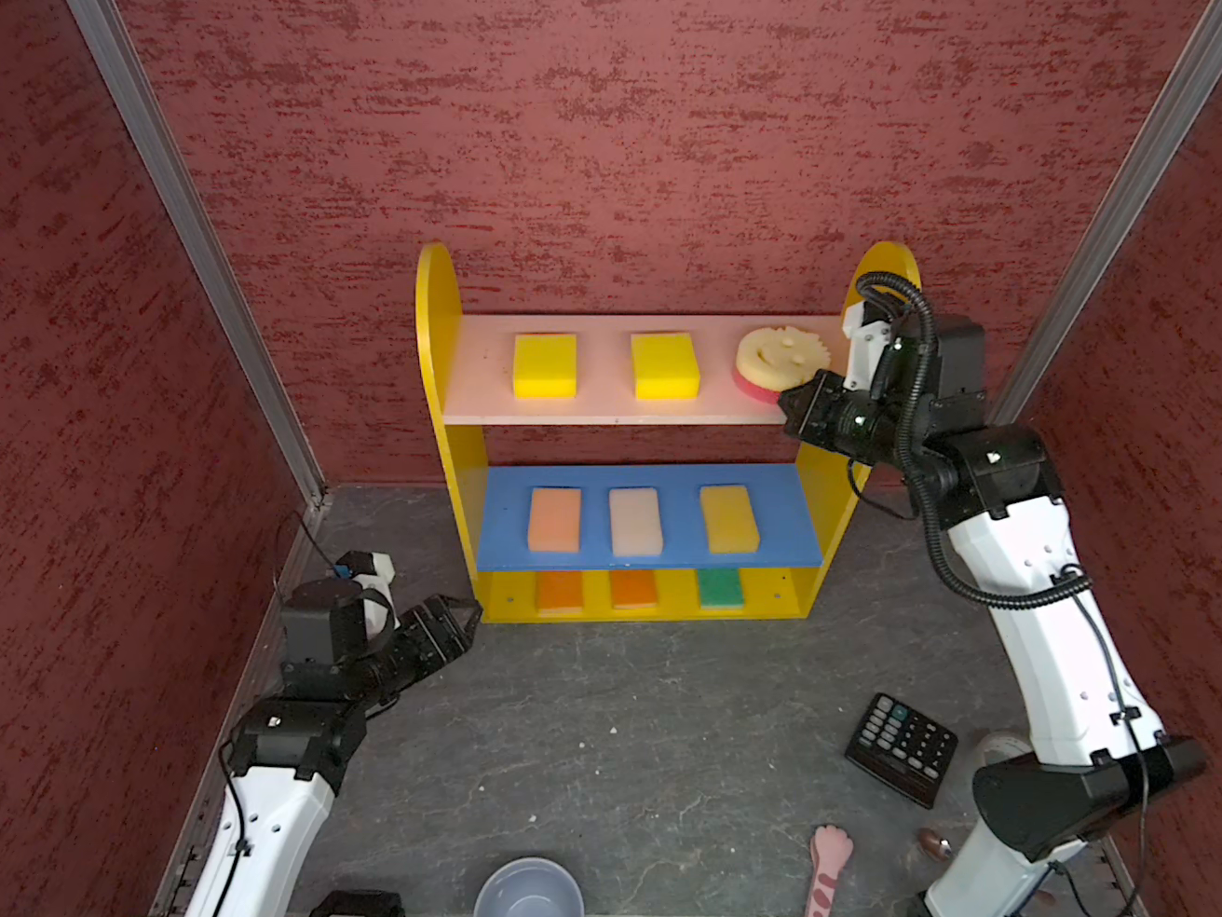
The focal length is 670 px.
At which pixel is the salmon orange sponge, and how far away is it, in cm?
(556, 514), 97.2 cm
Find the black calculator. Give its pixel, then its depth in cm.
(905, 750), 89.8 cm
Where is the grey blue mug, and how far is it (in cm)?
(531, 911), 78.7 cm
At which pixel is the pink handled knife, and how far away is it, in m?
(832, 850), 0.815 m
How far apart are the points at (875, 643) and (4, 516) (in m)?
1.069
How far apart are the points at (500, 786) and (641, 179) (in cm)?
80.0
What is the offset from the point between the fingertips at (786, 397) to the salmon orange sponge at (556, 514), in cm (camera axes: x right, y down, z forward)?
-26.6, 11.2, 24.8
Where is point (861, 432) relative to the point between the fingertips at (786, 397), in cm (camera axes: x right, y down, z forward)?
3.1, 6.1, -12.9
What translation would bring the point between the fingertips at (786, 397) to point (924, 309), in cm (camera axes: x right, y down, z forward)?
3.5, -0.8, -24.0
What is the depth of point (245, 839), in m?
0.457
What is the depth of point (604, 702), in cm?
96.6
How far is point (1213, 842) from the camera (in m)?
0.749
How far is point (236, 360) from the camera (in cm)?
102.6
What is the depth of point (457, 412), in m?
0.741
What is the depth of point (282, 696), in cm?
56.1
